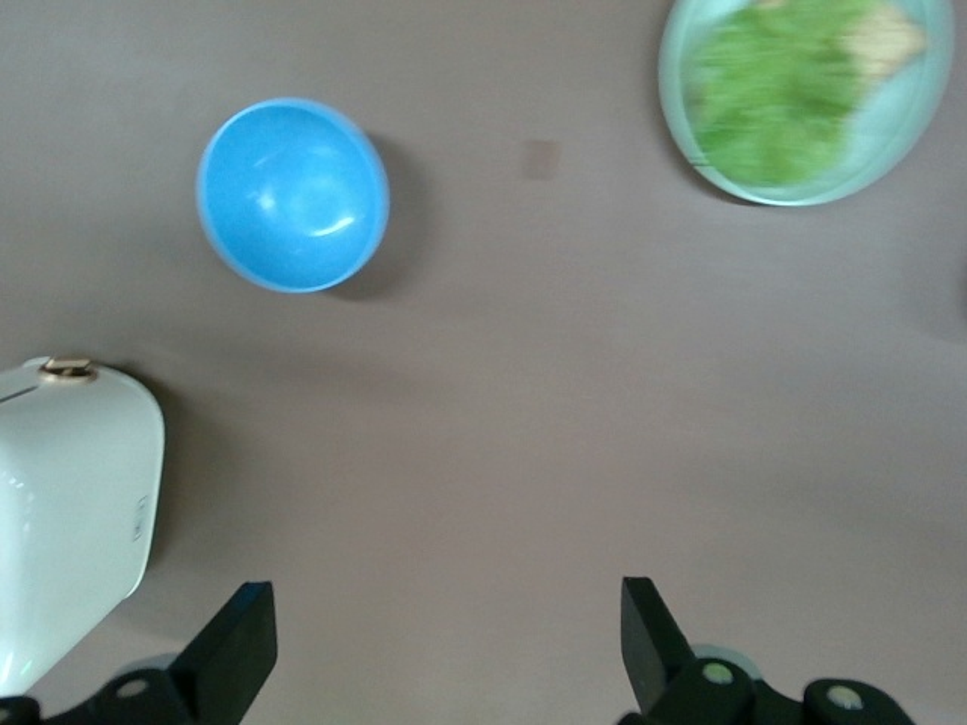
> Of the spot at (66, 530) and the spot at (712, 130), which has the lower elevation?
the spot at (712, 130)
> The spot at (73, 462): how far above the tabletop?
12.1 cm
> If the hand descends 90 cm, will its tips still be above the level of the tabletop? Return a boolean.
false
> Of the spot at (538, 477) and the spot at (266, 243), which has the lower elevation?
the spot at (538, 477)
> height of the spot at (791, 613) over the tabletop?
0.0 cm
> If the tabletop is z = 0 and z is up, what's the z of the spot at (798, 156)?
3.3 cm
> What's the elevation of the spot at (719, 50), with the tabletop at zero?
3.2 cm
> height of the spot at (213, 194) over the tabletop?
4.7 cm
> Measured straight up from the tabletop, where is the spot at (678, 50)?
1.9 cm
